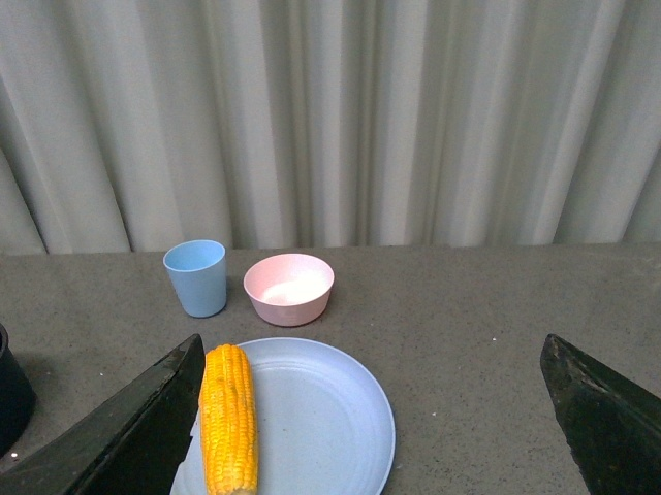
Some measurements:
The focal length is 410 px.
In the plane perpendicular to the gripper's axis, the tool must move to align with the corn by 96mm to the left and 228mm down.
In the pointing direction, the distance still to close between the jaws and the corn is 156mm.
